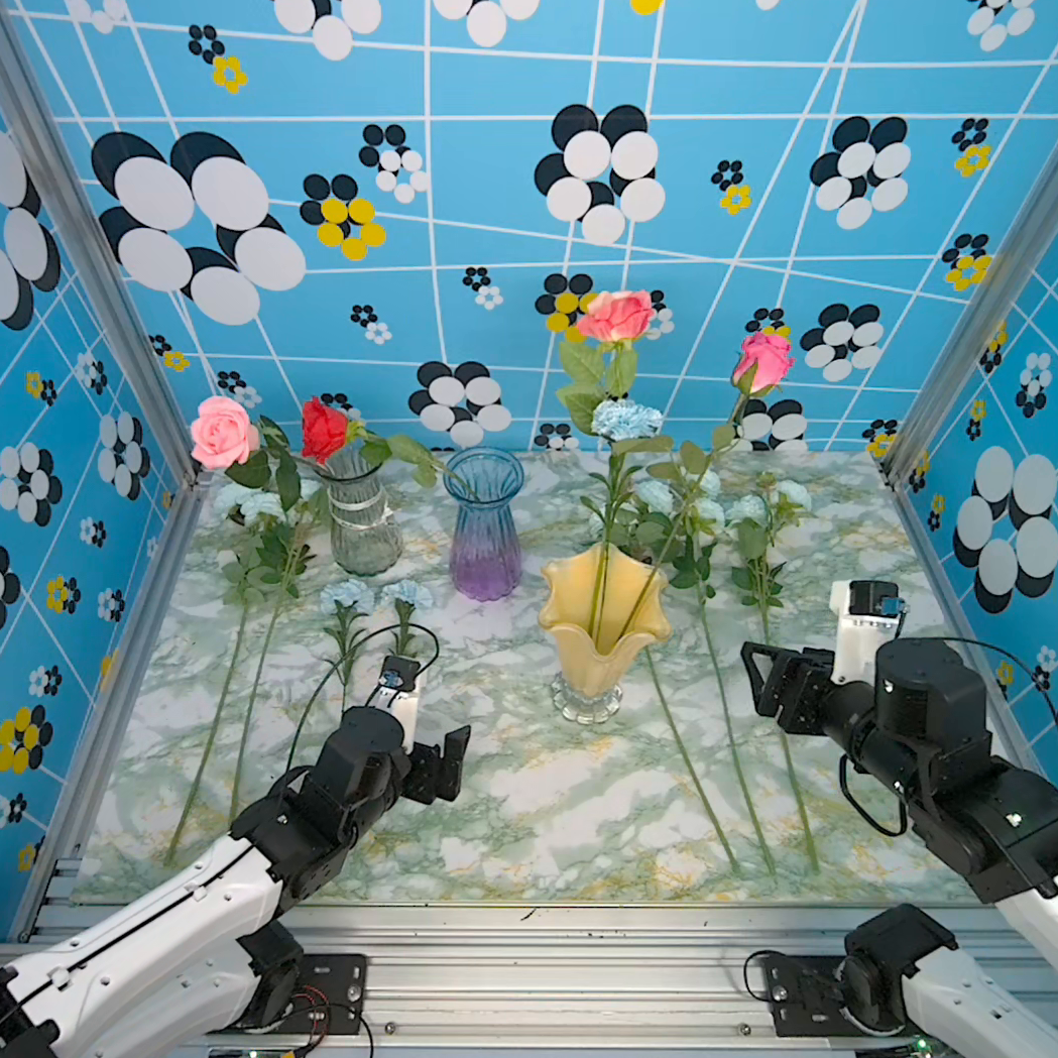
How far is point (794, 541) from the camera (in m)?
1.132
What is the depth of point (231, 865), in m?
0.563
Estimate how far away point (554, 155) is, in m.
0.890
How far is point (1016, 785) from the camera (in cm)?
51.4
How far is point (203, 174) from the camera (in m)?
0.896
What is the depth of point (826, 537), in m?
1.138
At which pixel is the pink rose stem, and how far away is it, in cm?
(223, 436), 68.0 cm
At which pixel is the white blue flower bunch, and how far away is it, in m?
(713, 650), 1.003 m
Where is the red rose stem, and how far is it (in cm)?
(326, 428), 84.7 cm
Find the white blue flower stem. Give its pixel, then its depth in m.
(706, 803), 0.876 m
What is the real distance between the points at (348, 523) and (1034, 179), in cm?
95.9
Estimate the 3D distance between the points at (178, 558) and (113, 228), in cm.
46.7
